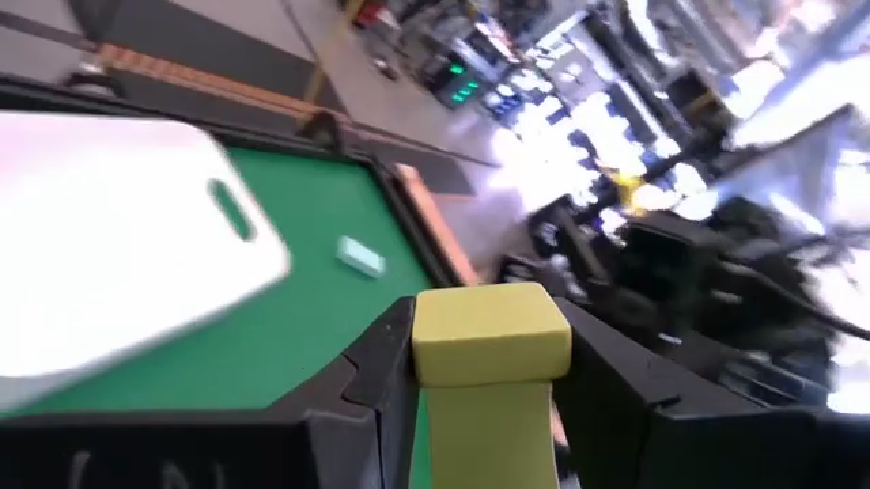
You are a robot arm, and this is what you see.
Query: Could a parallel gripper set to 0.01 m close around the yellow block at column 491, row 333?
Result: nope
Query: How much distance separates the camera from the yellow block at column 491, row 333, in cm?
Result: 8.5
